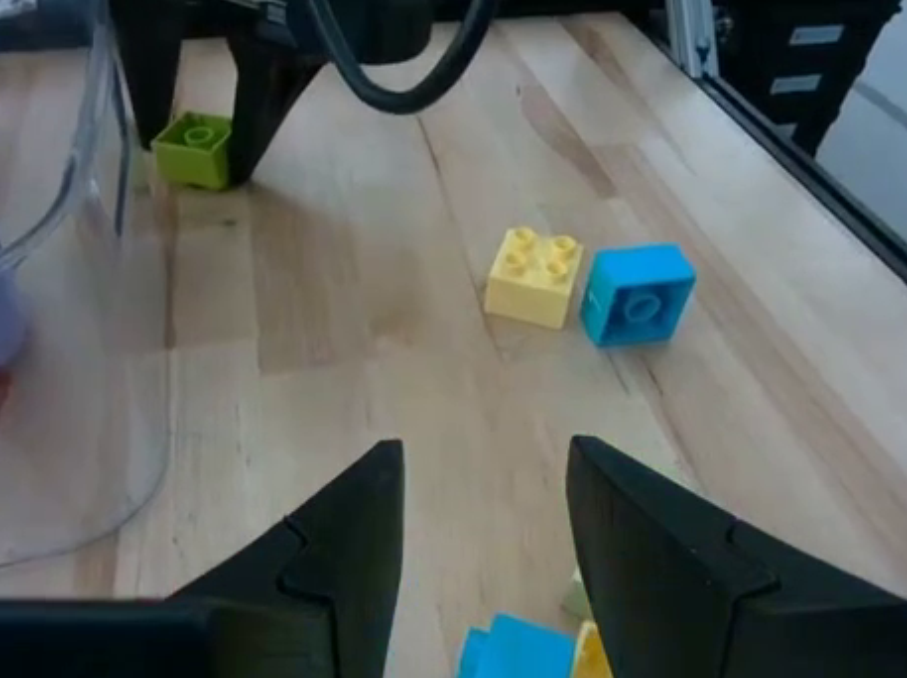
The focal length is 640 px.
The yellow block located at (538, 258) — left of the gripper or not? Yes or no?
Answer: no
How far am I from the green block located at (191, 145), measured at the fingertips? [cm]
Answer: ~25.2 centimetres
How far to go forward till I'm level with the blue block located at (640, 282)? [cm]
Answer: ~12.3 centimetres
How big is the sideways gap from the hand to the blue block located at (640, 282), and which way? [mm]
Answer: right by 62 millimetres
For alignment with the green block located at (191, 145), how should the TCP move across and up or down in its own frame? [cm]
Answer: left by 12.3 centimetres and up by 4.4 centimetres
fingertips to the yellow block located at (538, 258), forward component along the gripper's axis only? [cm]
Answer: ~15.1 centimetres
